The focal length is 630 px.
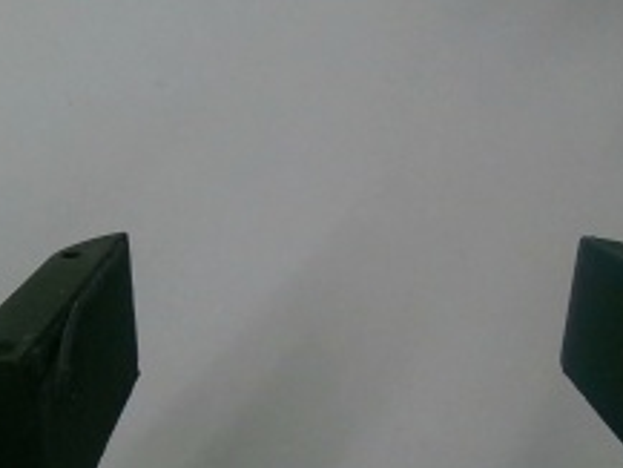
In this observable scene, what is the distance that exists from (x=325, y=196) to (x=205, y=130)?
46 millimetres

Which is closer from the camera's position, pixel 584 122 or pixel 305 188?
pixel 305 188

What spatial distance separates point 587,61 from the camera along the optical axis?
253 mm

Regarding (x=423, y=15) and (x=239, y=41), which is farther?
(x=423, y=15)

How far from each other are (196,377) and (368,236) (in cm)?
6.8

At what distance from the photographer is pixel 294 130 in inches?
8.28

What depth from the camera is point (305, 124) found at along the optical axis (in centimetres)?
21.3

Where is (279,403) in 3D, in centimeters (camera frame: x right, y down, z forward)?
(-0.8, 4.3, 15.7)

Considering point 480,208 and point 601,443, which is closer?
point 601,443

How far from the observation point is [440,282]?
18.5 cm

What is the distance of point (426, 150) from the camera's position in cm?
21.4

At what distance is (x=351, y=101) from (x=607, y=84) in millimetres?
104

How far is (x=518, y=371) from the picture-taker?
17.2 cm

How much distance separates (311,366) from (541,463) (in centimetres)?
6.4

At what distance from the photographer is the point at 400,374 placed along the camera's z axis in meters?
0.17

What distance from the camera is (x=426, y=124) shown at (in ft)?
0.72

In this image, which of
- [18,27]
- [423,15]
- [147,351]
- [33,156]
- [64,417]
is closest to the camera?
[64,417]

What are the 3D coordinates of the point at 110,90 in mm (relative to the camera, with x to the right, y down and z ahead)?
(-68, -48, 209)

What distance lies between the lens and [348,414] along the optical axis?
15.8 centimetres

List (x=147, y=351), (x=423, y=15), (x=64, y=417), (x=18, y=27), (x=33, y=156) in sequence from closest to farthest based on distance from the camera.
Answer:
(x=64, y=417) < (x=147, y=351) < (x=33, y=156) < (x=18, y=27) < (x=423, y=15)

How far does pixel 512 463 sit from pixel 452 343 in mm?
35

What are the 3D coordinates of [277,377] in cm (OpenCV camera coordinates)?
(-0.9, 3.8, 16.1)

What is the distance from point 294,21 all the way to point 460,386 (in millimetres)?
150
